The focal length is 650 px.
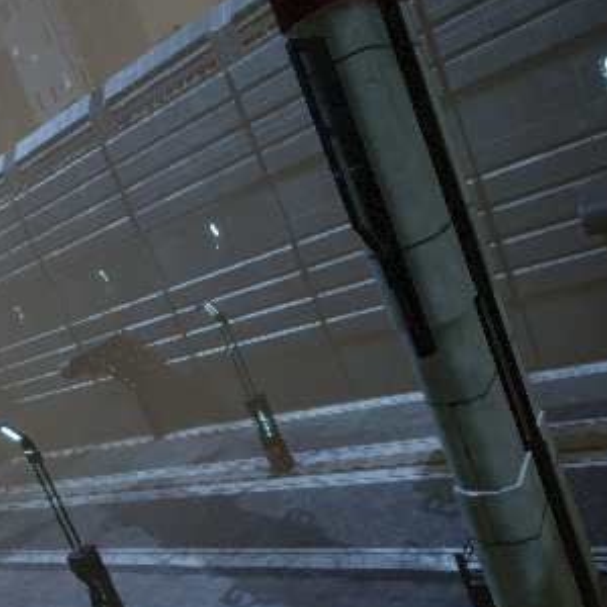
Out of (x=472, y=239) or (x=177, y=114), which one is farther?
(x=177, y=114)

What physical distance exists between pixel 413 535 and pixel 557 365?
28.3 feet

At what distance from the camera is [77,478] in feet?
84.1

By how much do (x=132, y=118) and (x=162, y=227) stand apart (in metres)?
4.15

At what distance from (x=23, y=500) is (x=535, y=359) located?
2021 cm

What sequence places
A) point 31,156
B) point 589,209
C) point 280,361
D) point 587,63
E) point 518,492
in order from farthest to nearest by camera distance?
point 31,156
point 280,361
point 587,63
point 589,209
point 518,492

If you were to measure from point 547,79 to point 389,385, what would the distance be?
10.0 meters

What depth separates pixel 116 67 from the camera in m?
46.4

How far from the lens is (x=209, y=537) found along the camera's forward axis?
55.1ft

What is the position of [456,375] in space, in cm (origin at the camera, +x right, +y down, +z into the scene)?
(159, 81, 743)

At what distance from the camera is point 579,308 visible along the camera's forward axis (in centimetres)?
1954

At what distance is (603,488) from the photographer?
537 inches

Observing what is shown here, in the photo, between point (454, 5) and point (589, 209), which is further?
point (454, 5)

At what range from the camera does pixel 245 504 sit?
59.0 feet

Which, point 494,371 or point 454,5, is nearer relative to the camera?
point 494,371

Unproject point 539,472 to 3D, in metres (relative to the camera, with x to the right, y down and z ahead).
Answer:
(2.77, 2.08, 8.40)

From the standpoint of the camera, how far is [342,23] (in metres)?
6.75

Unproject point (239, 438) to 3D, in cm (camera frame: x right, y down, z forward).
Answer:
(-246, 501, 2364)

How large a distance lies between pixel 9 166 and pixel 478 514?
26.1 m

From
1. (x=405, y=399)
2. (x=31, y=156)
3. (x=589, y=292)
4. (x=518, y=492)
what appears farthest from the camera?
(x=31, y=156)

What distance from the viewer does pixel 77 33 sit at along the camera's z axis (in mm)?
42433

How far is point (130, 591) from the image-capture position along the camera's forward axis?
1526 cm

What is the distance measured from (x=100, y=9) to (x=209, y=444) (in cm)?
3545
